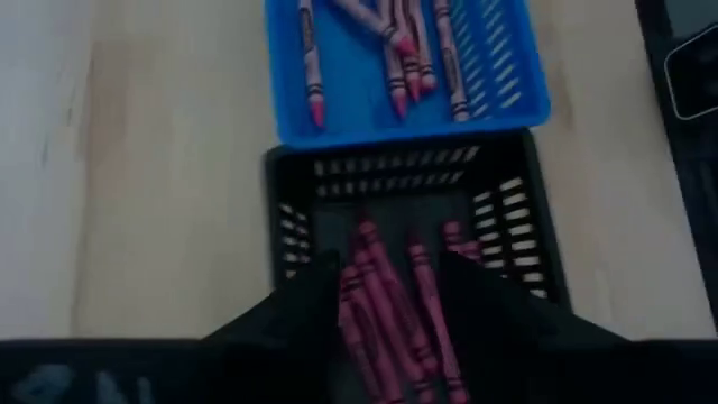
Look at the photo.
Prompt: Lateral avoidance of the magenta crayon located at column 417, row 251: which direction should the gripper move?
Response: left

Prompt: If I jog the gripper right, will it be heading toward the blue tray located at column 505, row 79? Answer yes or no.
Response: yes

Prompt: Which way, up or down in the image, would the magenta crayon located at column 417, row 251 have to slide to end up at the blue tray located at column 505, row 79?
Response: up

